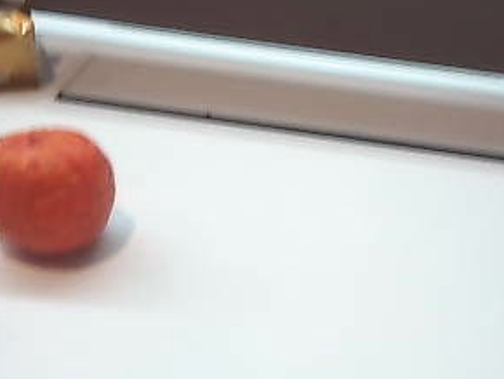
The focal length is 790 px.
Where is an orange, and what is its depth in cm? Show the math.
Location: (47, 183)
Edges: (46, 129), (46, 254)
Size in pixels = 254 - 129 = 125 px
True size ≈ 6.9 cm
Distance = focal length · true size / size in pixels = 790 · 6.9 / 125 = 43.6 cm
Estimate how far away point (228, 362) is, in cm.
39.7
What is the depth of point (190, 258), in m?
0.468
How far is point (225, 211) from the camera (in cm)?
51.7
